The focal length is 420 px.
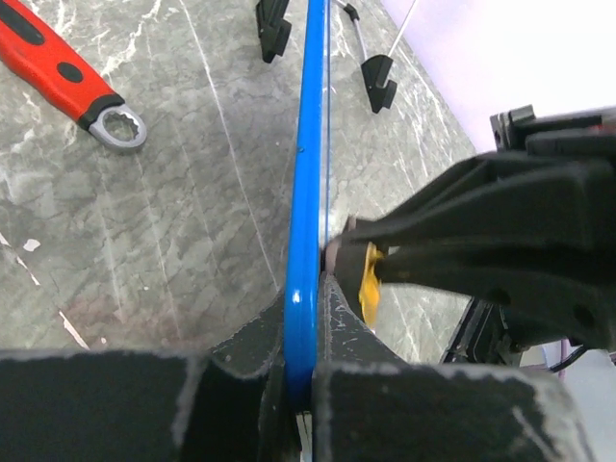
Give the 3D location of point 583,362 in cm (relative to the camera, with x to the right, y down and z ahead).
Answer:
(41.1, 19.6, 58.9)

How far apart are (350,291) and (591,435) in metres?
0.563

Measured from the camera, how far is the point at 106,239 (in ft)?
0.802

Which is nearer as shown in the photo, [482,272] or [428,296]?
[482,272]

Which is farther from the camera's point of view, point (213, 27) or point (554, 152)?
point (213, 27)

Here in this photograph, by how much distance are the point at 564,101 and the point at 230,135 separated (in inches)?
20.28

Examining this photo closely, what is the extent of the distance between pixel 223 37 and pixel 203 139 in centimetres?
11.9

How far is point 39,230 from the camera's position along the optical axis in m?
0.225

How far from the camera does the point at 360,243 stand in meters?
0.173

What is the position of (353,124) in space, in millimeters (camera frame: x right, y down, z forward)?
(50, -116, 452)

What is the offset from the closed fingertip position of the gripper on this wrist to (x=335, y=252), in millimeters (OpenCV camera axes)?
(8, -10, 14)

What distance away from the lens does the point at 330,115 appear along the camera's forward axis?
432mm

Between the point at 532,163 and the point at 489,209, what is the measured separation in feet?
0.071

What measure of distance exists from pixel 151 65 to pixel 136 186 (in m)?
0.104

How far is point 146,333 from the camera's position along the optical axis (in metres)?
0.238

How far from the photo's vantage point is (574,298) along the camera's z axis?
116mm

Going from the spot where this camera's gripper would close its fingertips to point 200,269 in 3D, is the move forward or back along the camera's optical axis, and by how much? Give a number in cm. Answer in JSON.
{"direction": "forward", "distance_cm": 12.4}

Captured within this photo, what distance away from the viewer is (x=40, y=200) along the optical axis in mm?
231

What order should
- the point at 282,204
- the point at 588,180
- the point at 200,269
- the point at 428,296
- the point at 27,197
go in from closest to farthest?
the point at 588,180, the point at 27,197, the point at 200,269, the point at 282,204, the point at 428,296

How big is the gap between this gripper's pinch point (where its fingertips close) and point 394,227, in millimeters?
45

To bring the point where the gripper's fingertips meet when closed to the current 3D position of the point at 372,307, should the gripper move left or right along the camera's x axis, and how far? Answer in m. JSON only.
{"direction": "right", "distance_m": 0.024}

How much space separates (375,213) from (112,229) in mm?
244

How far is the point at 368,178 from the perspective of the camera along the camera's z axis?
428 millimetres

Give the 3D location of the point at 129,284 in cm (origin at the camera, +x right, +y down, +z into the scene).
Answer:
(-10.1, 3.0, 24.2)

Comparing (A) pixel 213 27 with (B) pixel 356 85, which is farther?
(B) pixel 356 85

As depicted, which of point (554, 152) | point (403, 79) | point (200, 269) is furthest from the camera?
point (403, 79)

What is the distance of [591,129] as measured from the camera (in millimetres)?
115
